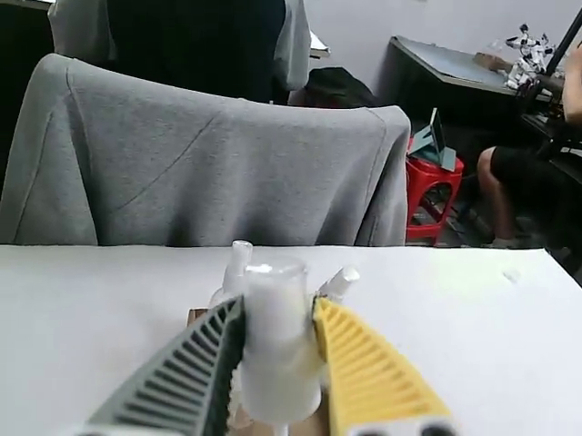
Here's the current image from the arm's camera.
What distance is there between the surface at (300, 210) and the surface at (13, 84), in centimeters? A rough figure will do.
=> 96 centimeters
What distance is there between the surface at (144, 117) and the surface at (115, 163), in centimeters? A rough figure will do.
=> 8 centimeters
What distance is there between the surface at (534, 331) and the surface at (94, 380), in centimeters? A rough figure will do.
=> 54 centimeters
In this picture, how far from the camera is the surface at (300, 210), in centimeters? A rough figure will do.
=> It's 58 centimeters away.
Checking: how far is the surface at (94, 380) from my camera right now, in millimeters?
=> Roughly 381 millimeters.
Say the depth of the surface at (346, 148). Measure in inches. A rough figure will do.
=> 21 inches.
